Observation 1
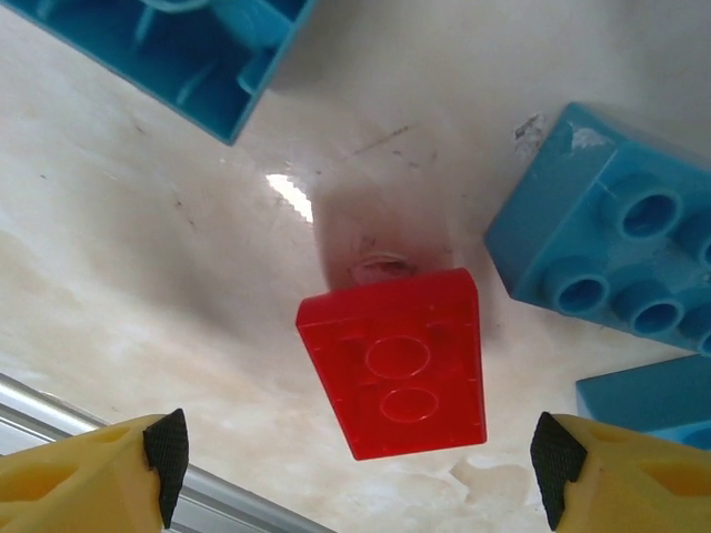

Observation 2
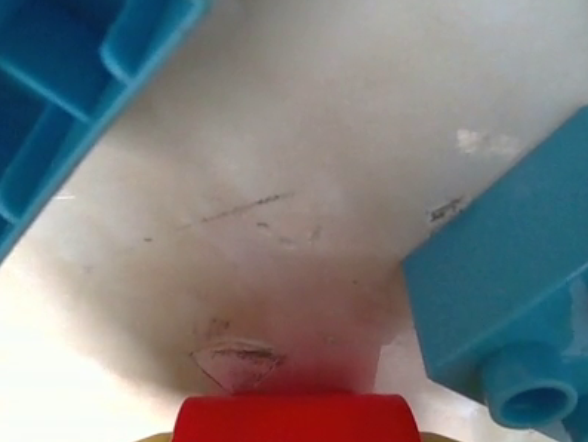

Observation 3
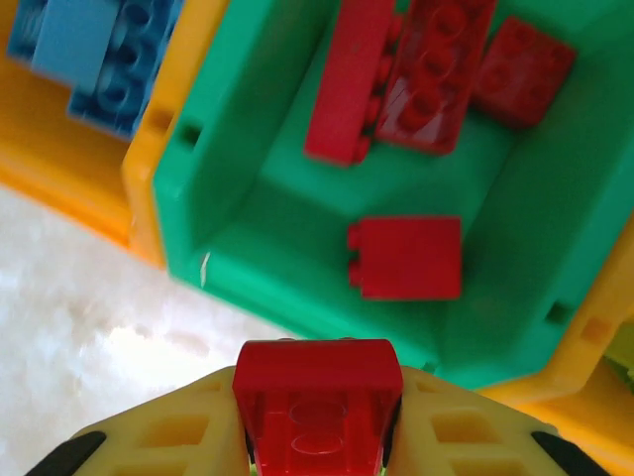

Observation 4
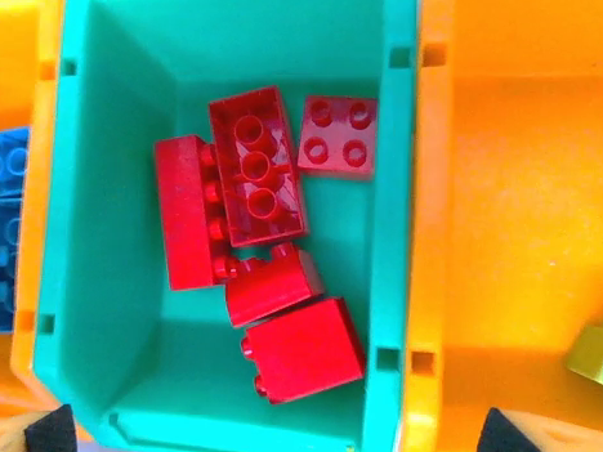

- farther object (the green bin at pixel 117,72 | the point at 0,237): The point at 0,237.
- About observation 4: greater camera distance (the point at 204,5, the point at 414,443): The point at 204,5.
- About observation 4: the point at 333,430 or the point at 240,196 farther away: The point at 240,196.
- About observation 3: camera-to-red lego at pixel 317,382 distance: 7.2 centimetres.
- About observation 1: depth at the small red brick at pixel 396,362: 8.5 centimetres.
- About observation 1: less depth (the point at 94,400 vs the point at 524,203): The point at 524,203.
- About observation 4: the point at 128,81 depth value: 20.0 centimetres.
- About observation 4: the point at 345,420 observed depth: 19.0 centimetres.
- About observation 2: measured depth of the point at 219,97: 6.4 centimetres.
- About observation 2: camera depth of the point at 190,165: 7.0 centimetres.
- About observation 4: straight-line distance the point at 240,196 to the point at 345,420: 10.0 centimetres.
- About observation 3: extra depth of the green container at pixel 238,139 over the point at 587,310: 2.4 centimetres.
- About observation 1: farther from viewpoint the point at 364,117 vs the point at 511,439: The point at 511,439.
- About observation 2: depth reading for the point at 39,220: 7.5 centimetres.
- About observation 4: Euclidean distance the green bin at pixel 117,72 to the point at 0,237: 10.7 centimetres.
